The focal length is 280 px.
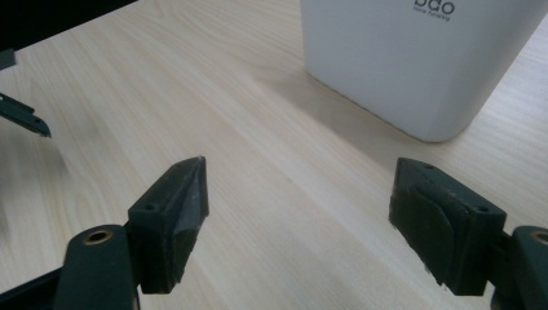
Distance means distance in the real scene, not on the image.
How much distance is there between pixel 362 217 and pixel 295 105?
0.112 meters

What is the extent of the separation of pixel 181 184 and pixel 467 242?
74 mm

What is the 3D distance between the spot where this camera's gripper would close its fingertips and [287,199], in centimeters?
8.0

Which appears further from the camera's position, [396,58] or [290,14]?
[290,14]

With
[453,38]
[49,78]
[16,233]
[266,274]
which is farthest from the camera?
[49,78]

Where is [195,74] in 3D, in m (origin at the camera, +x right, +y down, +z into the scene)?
(-0.079, -0.082, 0.285)

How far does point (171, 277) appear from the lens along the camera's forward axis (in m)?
0.069

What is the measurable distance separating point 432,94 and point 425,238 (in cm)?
12.0

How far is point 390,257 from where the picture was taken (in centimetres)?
15.9

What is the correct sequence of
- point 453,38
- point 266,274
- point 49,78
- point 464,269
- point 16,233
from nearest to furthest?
1. point 464,269
2. point 453,38
3. point 266,274
4. point 16,233
5. point 49,78

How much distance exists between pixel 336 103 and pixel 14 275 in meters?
0.255

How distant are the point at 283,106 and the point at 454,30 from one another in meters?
0.134

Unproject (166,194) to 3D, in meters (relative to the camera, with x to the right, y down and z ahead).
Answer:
(-0.028, 0.010, 0.072)

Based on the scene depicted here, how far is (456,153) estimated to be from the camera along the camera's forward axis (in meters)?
0.195

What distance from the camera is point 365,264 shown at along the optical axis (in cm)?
15.9

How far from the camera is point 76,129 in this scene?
0.254 meters

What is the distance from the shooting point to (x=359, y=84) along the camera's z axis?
0.695 feet

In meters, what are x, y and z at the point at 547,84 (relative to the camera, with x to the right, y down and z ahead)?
(0.219, -0.056, 0.224)

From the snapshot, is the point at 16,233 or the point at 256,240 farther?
the point at 16,233

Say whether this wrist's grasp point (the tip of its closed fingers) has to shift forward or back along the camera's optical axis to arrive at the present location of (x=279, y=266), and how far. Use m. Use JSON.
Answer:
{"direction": "forward", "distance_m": 0.051}

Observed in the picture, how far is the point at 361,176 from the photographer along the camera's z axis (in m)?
0.193

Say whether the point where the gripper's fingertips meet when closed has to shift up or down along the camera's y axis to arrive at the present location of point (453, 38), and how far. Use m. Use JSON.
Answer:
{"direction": "up", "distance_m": 0.065}

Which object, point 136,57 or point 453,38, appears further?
point 136,57

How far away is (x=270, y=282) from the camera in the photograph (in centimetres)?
15.9

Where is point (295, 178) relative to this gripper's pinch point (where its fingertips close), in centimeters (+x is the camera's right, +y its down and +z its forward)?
(0.7, 1.0, 8.6)

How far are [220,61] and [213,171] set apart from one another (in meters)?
0.139

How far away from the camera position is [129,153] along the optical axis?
23.0 cm
